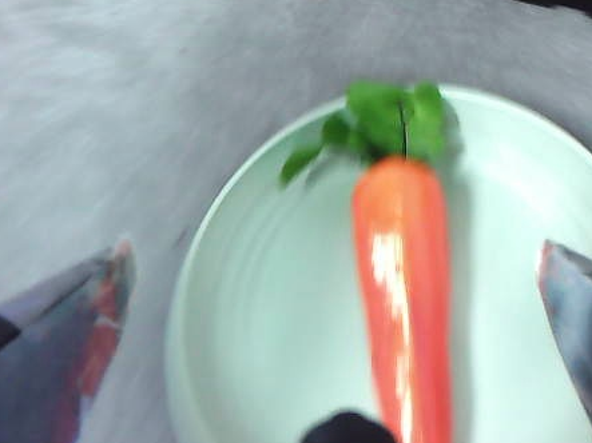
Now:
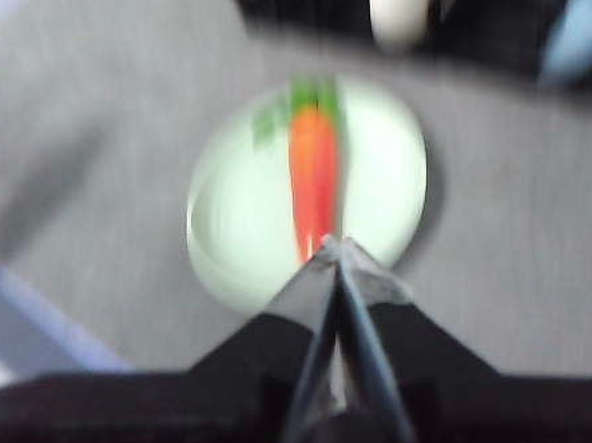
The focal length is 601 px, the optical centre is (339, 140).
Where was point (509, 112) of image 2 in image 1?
out of view
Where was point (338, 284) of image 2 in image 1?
on the gripper
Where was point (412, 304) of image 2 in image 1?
on the gripper
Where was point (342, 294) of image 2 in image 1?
on the gripper
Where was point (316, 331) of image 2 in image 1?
on the gripper
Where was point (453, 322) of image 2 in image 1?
out of view
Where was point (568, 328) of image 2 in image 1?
out of view
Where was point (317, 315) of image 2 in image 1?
on the gripper
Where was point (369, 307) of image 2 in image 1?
on the gripper
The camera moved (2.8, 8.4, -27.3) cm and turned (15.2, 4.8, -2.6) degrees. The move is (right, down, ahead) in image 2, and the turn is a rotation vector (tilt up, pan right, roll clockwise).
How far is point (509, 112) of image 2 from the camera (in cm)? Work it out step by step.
Match in image 1: out of view, so can't triangulate
Depth ≈ 50.8 cm
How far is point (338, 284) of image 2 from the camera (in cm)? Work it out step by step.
Match in image 1: it moves with the camera, so can't triangulate
Depth ≈ 11.2 cm
